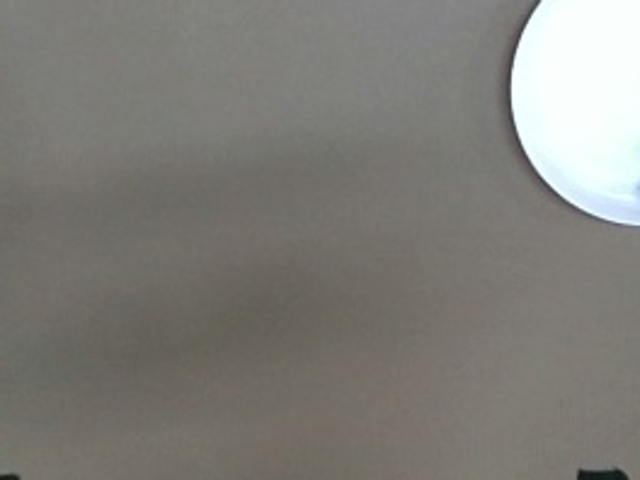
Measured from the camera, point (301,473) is 69.5cm away.
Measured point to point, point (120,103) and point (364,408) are 27.3cm apart.
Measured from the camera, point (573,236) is 63.8cm away.
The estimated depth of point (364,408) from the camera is 67.9cm.
